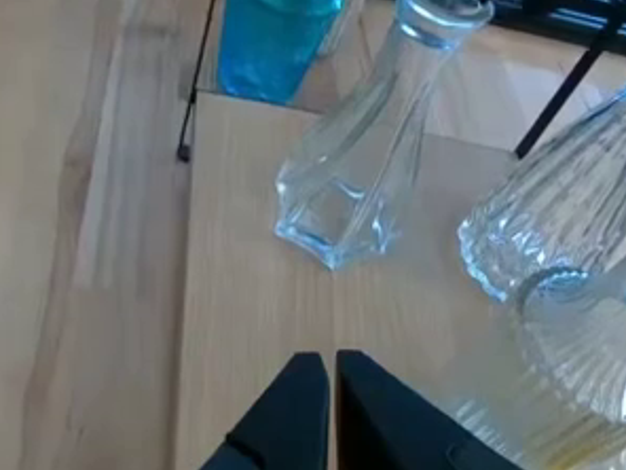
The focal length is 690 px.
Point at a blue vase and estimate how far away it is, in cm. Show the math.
Position in the image: (282, 9)
Edges: (224, 10), (331, 23)
Apparent size = √((331 − 224)² + (23 − 10)²) = 108 px
Real size ≈ 6.5 cm
Distance = focal length × real size ÷ apparent size = 690 × 6.5 ÷ 108 = 41.5 cm
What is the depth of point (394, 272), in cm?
33.2
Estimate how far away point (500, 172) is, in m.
0.40
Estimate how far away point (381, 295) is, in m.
0.32
